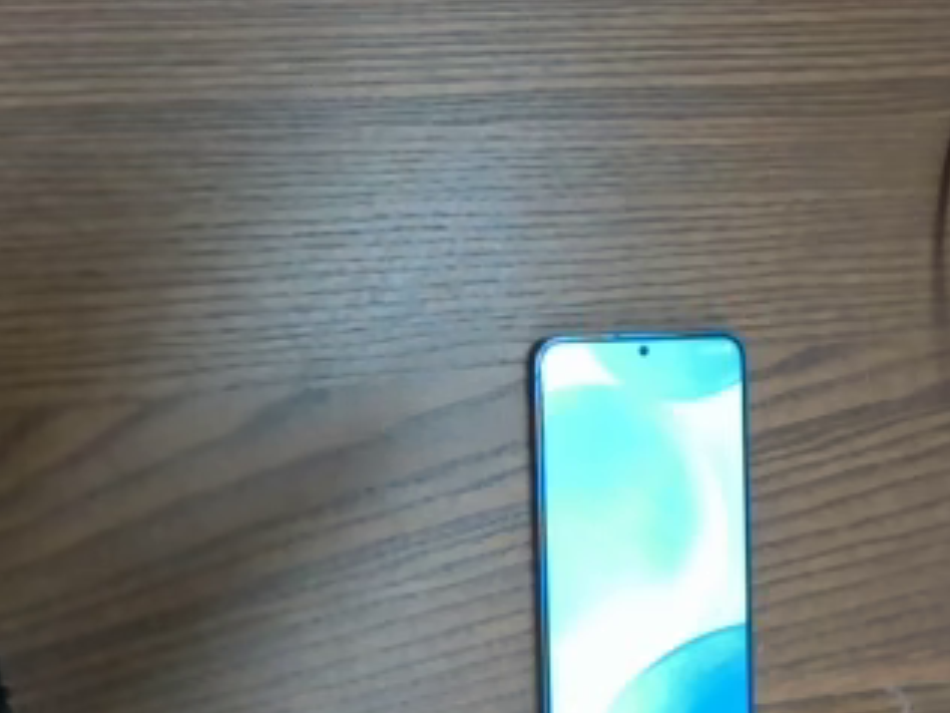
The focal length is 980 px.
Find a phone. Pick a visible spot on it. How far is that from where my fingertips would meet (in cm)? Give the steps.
Where the fingertips would meet: at (473, 703), depth ~ 9.5 cm
Phone: at (638, 395), depth ~ 32.8 cm
Forward = object depth - fingertip depth = 32.8 - 9.5 = 23.3 cm
Right of the fingertips ~ 5.3 cm
Down from the fingertips ~ -2.1 cm
Total distance = sqrt(forward**2 + right**2 + down**2) = sqrt(23.3**2 + 5.3**2 + (-2.1)**2) = 24.0 cm
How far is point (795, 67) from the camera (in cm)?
35.0
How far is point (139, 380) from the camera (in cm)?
29.9
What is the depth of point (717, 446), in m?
0.335
